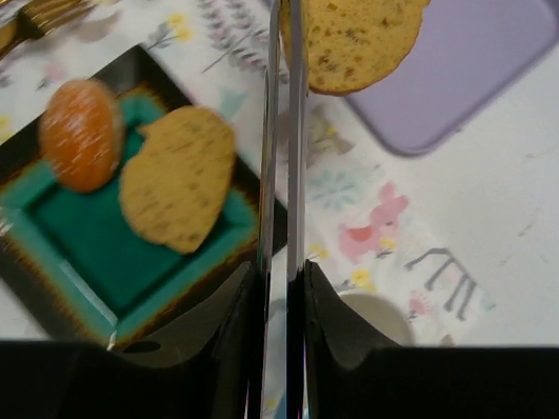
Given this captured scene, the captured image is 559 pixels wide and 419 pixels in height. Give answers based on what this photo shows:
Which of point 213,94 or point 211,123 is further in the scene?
point 213,94

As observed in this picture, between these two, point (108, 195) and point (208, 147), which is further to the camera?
point (108, 195)

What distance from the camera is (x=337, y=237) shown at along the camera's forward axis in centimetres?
35.9

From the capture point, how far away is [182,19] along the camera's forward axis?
14.73 inches

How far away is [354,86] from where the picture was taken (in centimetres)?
20.5

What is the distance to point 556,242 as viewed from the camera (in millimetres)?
369

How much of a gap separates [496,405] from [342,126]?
35.4cm

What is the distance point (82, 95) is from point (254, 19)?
6.45 inches

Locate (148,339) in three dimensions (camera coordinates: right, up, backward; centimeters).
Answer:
(-2.5, -2.5, -8.0)

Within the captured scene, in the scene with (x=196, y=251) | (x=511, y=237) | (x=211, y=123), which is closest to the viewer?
(x=211, y=123)

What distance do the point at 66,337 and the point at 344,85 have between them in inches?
11.15

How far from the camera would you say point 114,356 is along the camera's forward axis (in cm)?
4.0

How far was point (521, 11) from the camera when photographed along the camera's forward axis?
0.387 m

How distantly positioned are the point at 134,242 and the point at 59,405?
330 millimetres

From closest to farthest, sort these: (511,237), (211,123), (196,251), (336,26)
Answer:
(336,26), (211,123), (196,251), (511,237)

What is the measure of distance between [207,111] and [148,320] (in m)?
0.173

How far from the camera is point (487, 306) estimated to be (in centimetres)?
35.9

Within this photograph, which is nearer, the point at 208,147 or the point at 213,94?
the point at 208,147

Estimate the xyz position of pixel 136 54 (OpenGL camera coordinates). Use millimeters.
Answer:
(-118, 128, -348)

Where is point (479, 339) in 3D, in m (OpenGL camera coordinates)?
(0.180, -0.117, -0.357)

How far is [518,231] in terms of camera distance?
369 millimetres

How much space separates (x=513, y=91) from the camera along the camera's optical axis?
1.249 feet

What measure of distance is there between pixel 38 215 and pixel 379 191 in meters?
0.287
